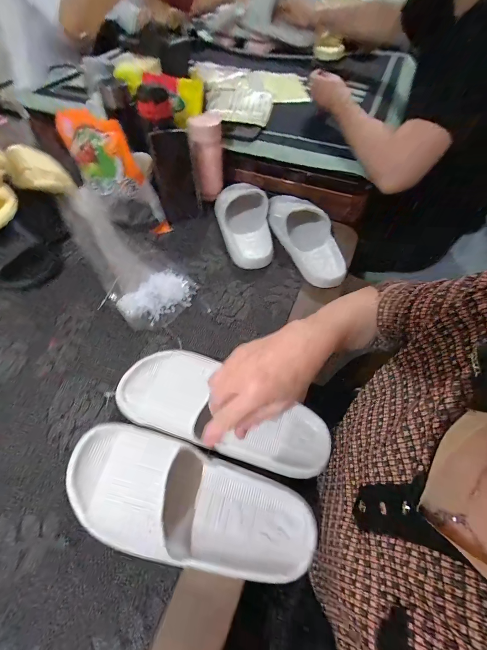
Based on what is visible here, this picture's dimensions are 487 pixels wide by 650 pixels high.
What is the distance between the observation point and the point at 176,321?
46.7cm

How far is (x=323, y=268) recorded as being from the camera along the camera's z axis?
526 millimetres

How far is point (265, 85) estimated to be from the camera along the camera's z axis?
85.0cm

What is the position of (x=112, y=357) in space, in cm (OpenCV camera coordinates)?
(-20.2, 5.1, 42.8)

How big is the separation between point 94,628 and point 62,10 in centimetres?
153.9

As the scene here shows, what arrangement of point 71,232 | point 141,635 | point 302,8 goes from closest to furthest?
1. point 141,635
2. point 71,232
3. point 302,8

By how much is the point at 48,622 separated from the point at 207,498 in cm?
18.1

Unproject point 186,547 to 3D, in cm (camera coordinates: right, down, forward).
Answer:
(-5.8, 22.7, 28.3)

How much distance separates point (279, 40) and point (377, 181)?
77.4 cm

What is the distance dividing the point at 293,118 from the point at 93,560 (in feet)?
3.427

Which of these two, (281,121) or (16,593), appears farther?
(281,121)

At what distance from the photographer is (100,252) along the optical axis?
1.775 ft

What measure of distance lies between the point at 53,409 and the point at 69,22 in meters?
1.303

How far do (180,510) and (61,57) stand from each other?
1.379m

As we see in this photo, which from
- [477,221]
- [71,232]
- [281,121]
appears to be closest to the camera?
[71,232]

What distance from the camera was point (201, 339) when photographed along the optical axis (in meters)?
0.455

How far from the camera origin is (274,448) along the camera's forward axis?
1.141ft

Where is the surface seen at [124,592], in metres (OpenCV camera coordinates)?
(-0.122, 0.274, 0.284)

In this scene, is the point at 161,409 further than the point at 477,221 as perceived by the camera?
No

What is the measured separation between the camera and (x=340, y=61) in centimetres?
89.0

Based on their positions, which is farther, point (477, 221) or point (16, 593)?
point (477, 221)

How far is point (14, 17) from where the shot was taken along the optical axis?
97.4 cm

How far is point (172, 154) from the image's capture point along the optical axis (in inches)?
21.50
